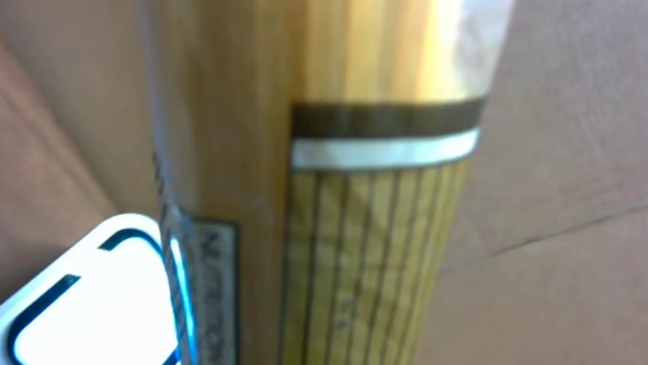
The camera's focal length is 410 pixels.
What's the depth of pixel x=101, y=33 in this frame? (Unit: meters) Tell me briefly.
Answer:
Pixel x=101, y=33 sits about 0.287 m away.
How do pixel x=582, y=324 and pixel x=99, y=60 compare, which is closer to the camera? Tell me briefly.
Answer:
That would be pixel x=582, y=324.
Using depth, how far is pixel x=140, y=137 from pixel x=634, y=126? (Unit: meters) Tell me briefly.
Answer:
It comes to 0.296 m.
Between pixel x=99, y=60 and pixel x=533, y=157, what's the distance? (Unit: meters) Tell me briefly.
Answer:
~0.292 m
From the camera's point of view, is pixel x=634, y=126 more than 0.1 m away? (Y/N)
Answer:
Y
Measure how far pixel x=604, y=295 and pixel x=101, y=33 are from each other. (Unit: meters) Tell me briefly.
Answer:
It comes to 0.356 m.
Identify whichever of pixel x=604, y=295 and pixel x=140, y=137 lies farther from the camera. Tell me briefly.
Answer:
Pixel x=140, y=137, it's more distant.
